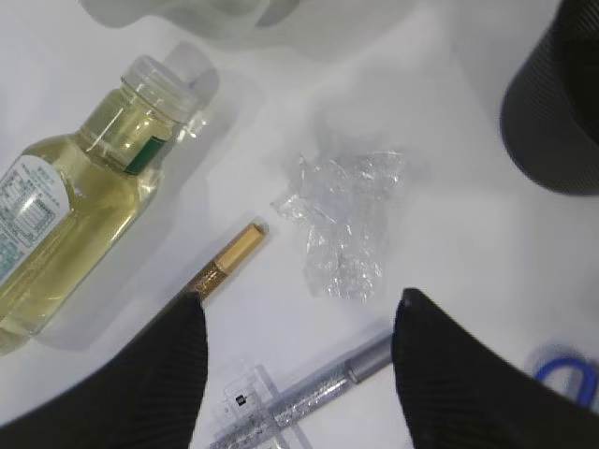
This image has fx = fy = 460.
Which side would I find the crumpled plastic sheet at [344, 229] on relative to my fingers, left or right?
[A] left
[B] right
B
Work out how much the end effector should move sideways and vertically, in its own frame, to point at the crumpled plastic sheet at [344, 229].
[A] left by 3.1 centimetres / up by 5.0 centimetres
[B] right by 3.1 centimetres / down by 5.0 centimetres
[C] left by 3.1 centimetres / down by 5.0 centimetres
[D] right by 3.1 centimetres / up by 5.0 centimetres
B
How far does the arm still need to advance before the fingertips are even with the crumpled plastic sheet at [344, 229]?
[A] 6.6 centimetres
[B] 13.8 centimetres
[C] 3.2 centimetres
B
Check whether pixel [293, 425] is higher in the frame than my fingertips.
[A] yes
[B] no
B
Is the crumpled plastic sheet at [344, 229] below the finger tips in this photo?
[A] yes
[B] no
B
